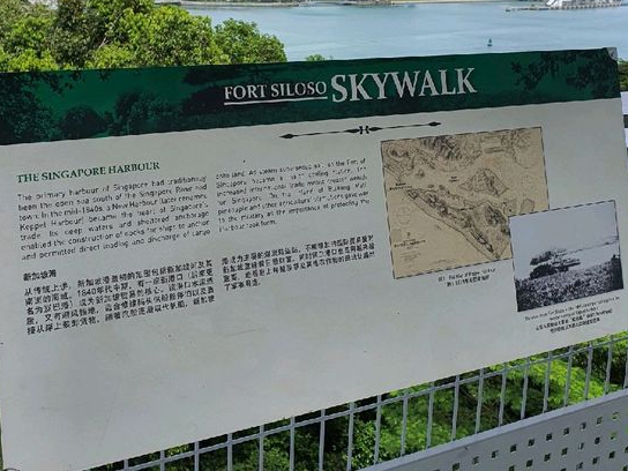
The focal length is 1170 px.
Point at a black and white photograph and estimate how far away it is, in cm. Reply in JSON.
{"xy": [566, 254], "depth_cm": 167.3}
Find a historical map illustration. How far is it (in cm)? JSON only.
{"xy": [460, 196], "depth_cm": 160.0}
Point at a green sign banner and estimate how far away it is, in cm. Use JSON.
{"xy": [278, 95], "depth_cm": 150.4}
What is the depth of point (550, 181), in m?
1.665
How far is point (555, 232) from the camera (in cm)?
166.7
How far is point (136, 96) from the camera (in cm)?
142.8
